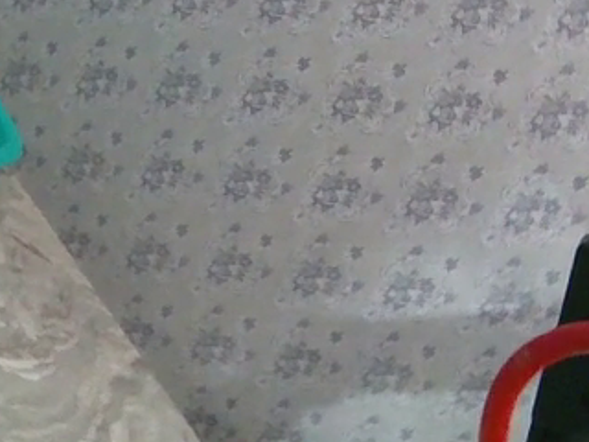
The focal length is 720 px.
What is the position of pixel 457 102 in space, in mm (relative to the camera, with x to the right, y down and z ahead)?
(143, -106, 674)

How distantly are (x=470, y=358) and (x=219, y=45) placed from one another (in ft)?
1.242

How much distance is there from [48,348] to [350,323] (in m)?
0.298

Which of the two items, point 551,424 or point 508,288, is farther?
point 508,288

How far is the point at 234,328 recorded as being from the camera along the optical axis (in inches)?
28.77

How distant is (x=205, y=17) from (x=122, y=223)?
22.3cm

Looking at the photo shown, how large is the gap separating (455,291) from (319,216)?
5.64 inches

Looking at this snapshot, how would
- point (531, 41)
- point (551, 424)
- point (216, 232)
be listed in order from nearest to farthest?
point (551, 424) < point (531, 41) < point (216, 232)

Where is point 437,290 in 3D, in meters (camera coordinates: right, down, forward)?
(0.130, 0.064, 0.701)

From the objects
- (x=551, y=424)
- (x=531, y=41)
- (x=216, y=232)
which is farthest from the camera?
(x=216, y=232)

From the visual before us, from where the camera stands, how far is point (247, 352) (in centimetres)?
73.2

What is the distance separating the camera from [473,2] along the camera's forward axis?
66.0 centimetres

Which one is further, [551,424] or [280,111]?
[280,111]

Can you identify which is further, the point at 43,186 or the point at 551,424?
the point at 43,186

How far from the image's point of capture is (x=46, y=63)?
719 millimetres

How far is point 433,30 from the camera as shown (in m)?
0.667

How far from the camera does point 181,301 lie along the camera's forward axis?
73.4 cm

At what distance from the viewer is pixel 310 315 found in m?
0.719

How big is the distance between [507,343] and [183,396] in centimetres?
32.1

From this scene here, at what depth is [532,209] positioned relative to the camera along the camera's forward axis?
680 millimetres

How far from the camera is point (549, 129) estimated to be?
0.668 metres

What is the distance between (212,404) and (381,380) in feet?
0.569

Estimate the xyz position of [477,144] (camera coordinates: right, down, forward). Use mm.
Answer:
(161, -69, 677)
